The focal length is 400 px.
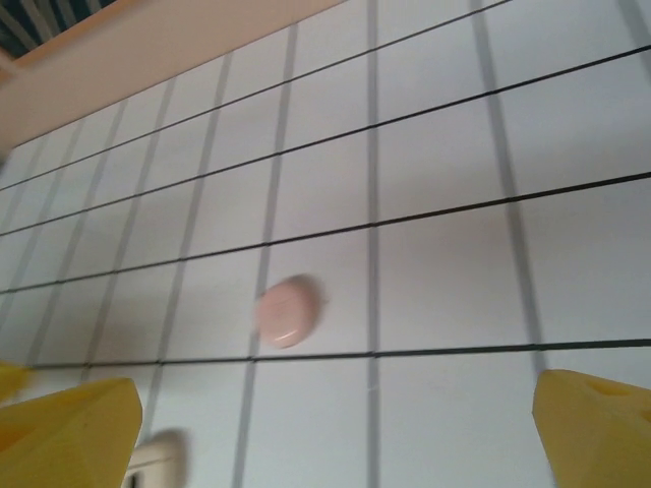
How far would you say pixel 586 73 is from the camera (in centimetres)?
28.7

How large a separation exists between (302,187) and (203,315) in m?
0.144

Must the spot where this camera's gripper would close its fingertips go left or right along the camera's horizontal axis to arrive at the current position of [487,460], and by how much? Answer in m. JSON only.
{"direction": "right", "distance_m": 0.087}

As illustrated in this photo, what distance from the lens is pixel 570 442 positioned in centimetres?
8.0

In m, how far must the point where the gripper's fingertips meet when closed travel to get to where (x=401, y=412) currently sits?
0.175

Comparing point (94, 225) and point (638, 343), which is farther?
point (94, 225)

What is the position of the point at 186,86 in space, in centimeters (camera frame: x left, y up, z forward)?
(18.7, 21.8, 53.8)

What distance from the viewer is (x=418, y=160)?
32.1 centimetres

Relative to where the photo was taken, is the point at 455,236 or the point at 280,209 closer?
the point at 455,236

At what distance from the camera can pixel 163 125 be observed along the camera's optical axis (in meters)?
0.524

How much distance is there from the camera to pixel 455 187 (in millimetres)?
296

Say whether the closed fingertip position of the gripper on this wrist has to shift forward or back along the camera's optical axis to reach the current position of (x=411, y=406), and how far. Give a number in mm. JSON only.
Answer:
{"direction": "forward", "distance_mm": 154}

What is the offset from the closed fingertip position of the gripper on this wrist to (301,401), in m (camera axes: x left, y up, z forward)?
(0.019, -0.073, 0.188)

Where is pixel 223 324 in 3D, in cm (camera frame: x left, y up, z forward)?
(8.6, -6.5, 34.0)

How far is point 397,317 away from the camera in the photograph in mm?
275

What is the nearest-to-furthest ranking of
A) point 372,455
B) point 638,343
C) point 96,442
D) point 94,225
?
point 96,442 < point 638,343 < point 372,455 < point 94,225

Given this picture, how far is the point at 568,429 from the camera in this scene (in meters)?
0.080

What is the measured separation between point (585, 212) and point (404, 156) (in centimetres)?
13.7

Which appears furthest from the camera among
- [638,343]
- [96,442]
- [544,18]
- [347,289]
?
[544,18]

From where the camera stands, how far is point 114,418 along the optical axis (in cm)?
8.4

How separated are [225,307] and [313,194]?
4.92 inches

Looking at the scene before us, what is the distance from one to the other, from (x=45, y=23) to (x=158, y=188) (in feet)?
0.892

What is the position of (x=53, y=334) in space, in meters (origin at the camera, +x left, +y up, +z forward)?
(0.302, -0.096, 0.442)

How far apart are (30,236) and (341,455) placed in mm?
550

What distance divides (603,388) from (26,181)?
0.795 m

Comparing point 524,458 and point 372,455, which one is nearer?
point 524,458

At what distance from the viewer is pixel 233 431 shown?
294 mm
